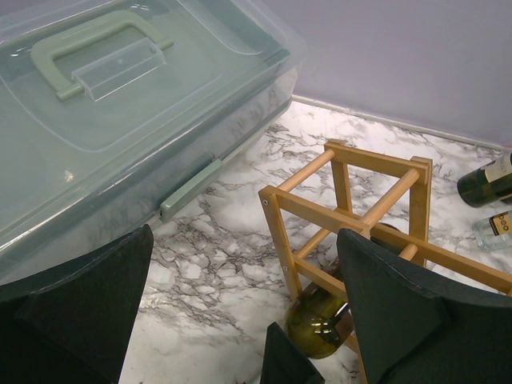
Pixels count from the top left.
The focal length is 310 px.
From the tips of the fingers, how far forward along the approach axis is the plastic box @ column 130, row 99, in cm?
16.0 cm
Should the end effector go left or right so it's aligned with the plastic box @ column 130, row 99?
left
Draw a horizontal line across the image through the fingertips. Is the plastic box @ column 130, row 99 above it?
yes
